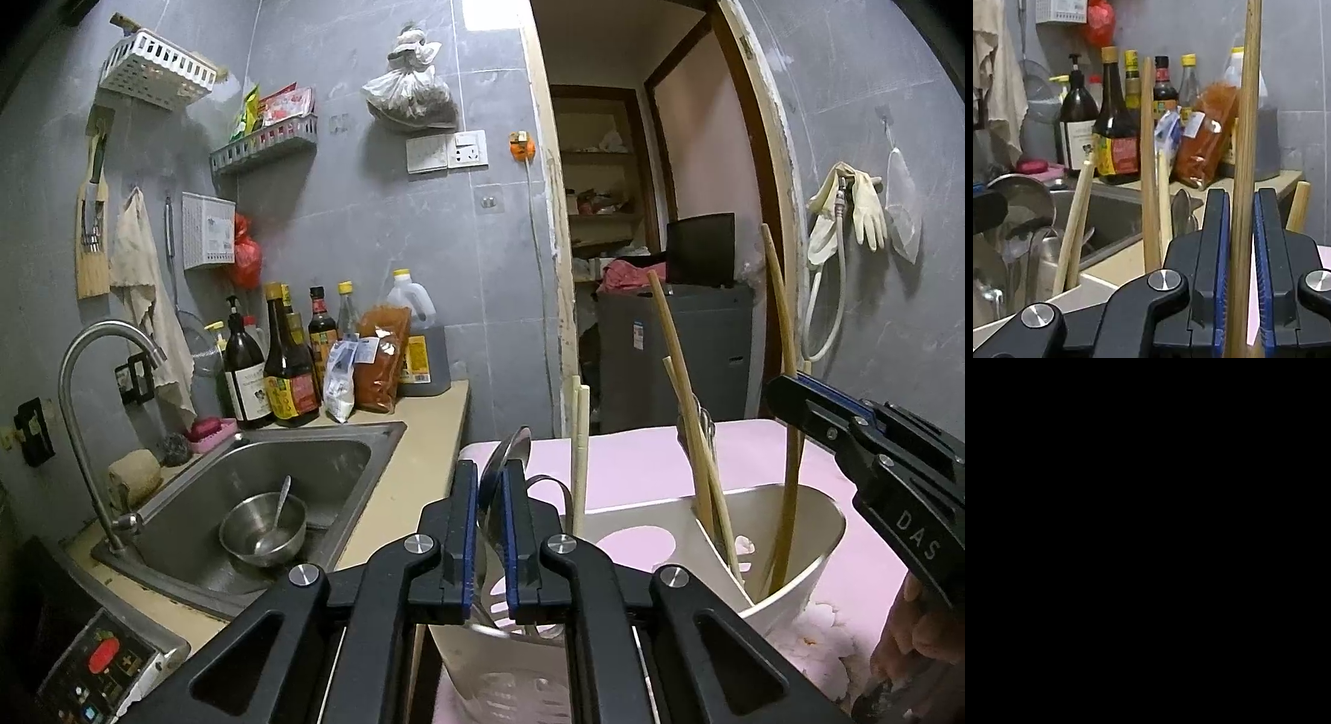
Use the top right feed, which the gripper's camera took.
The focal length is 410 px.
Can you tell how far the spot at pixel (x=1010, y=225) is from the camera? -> 20.9 cm
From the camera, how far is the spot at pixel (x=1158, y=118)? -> 88.3 cm
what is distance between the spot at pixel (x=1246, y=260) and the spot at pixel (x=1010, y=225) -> 14.1 cm
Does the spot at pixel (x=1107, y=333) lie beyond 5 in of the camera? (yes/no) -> no
